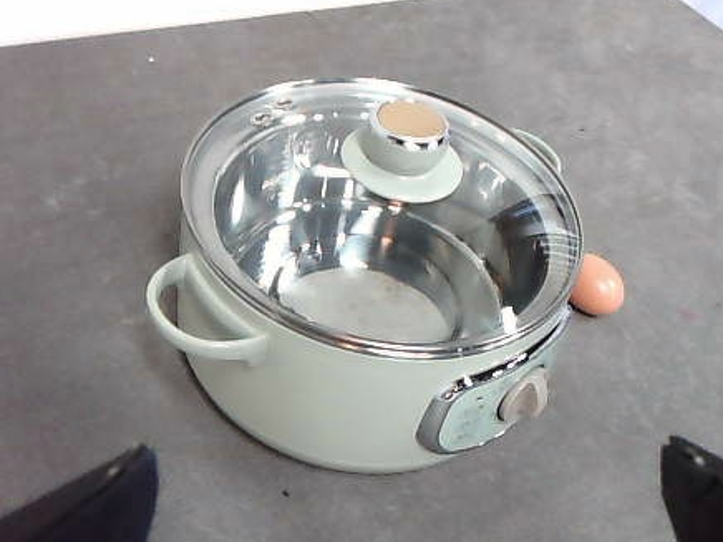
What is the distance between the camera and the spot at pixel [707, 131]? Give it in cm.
roughly 83 centimeters
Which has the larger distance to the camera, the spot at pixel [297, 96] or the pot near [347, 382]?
the spot at pixel [297, 96]
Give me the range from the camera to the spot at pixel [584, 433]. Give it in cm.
roughly 52 centimeters
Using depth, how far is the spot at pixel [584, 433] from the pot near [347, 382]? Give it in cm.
roughly 22 centimeters
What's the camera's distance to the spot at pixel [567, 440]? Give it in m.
roughly 0.52 meters
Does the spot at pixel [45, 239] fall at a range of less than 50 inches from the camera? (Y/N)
Y
